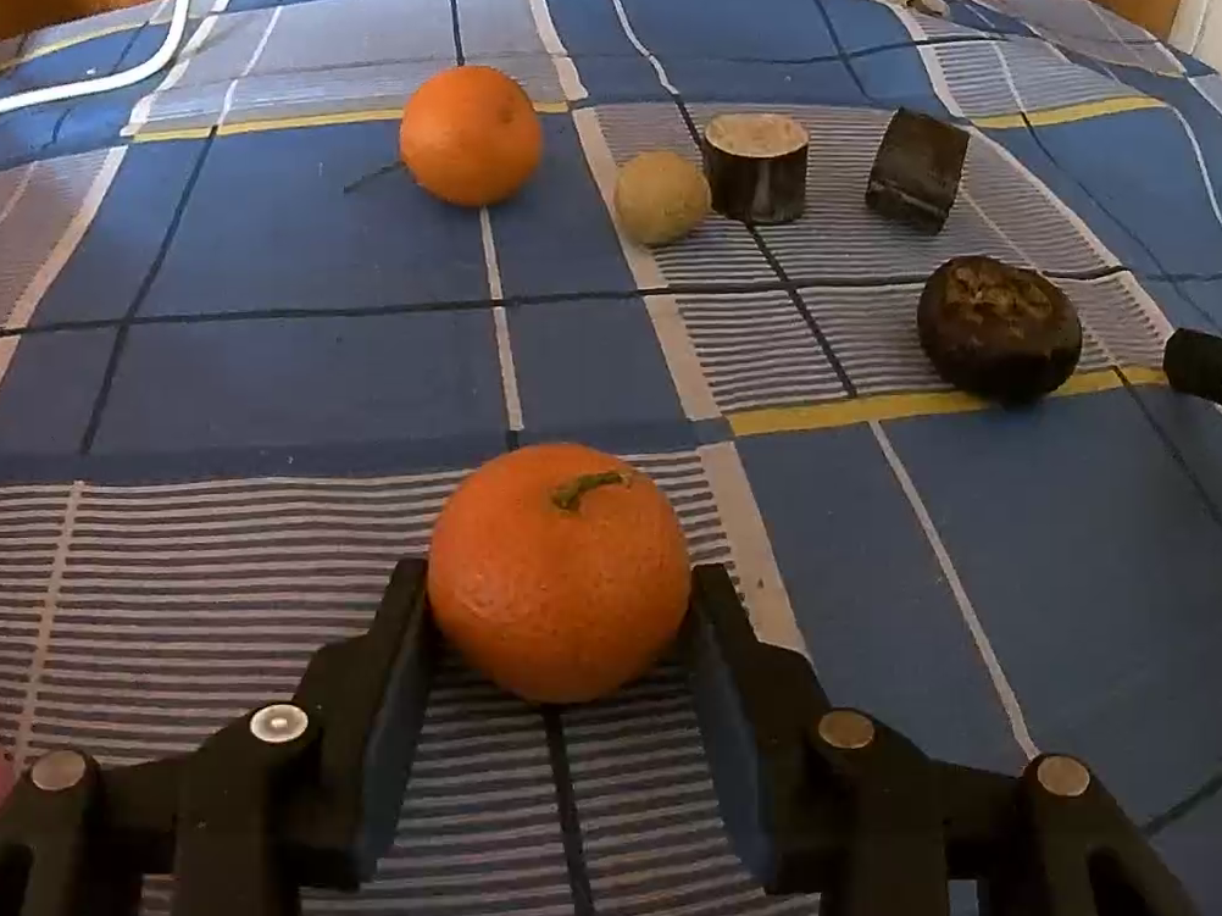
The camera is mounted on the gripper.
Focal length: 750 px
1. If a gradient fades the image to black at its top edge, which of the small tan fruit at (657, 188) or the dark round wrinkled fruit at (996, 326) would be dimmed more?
the small tan fruit
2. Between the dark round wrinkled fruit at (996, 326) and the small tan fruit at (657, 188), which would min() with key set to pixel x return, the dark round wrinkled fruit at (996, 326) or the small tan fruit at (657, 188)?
the small tan fruit
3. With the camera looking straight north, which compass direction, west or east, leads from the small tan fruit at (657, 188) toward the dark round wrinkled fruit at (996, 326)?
east
